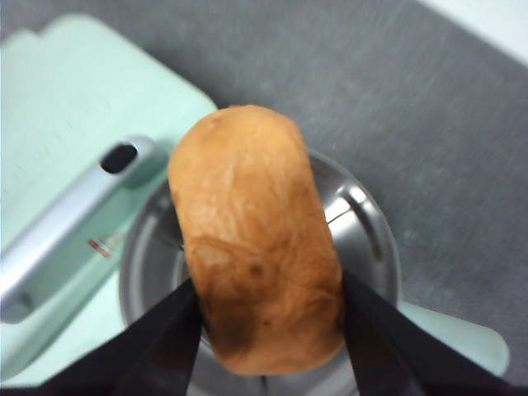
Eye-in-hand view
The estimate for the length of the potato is 8.7 cm.
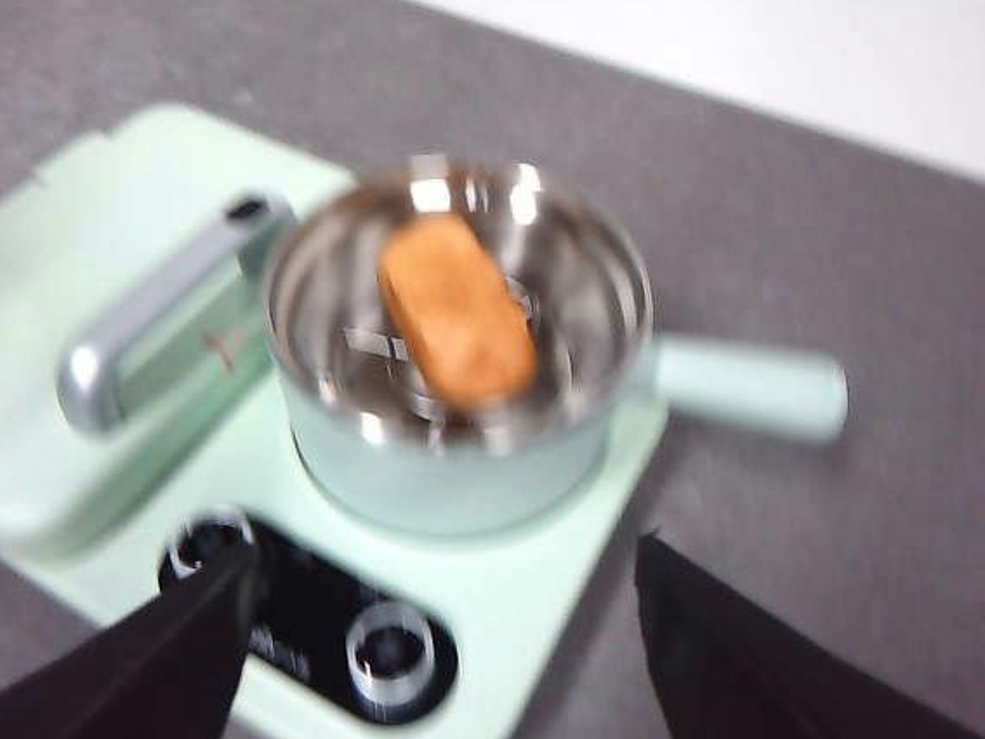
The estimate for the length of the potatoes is 9.2 cm.
